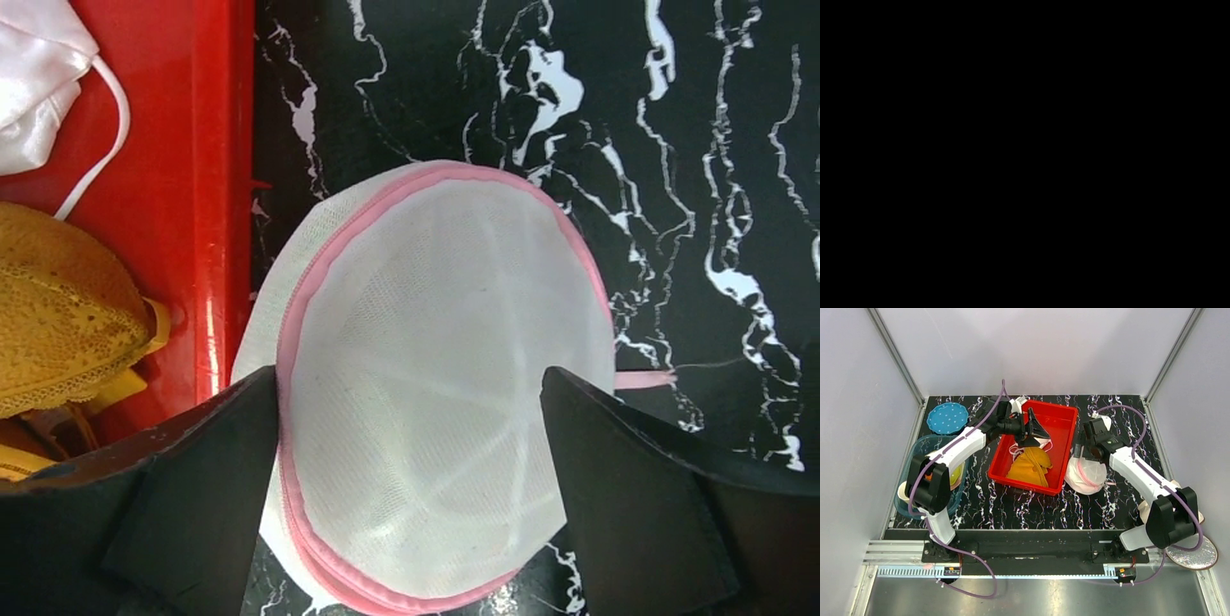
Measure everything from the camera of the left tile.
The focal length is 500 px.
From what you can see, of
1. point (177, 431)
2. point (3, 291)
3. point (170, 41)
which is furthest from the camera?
point (170, 41)

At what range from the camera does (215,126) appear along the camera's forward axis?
18.2cm

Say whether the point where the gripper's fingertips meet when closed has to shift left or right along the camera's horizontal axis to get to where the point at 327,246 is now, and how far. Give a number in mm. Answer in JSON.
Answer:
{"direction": "left", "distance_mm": 25}

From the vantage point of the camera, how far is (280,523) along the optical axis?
0.15 metres

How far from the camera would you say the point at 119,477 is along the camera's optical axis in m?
0.07

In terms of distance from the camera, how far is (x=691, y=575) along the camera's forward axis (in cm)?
6.9

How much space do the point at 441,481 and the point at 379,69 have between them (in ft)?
0.65

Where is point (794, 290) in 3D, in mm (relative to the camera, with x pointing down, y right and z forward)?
(-12, 201, 263)

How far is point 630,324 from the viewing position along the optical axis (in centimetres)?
26.9

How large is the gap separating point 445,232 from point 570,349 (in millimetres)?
71

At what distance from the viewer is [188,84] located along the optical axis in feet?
0.82

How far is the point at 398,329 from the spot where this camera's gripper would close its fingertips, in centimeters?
1.7

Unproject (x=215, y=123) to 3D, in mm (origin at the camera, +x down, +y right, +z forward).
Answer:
(-69, -73, 182)

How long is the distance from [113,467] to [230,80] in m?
0.15

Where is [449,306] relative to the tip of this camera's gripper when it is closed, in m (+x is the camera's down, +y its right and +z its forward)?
(-0.022, 0.013, 0.014)

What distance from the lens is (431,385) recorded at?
0.16 metres

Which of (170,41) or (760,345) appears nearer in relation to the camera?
(170,41)

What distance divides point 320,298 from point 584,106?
0.601ft

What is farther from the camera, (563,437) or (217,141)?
(217,141)

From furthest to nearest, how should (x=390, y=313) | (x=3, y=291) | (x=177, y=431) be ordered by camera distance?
1. (x=3, y=291)
2. (x=390, y=313)
3. (x=177, y=431)

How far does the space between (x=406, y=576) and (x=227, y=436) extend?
0.10m

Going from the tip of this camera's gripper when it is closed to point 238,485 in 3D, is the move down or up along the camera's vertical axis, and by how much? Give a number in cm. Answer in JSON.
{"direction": "down", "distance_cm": 1.8}

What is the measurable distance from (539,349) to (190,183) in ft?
0.64

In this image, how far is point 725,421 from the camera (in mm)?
277

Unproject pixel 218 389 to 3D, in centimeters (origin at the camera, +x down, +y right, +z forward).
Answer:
(3.0, -7.9, 20.0)

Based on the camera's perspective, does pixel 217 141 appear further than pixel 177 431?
Yes

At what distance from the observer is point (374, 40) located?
9.80 inches
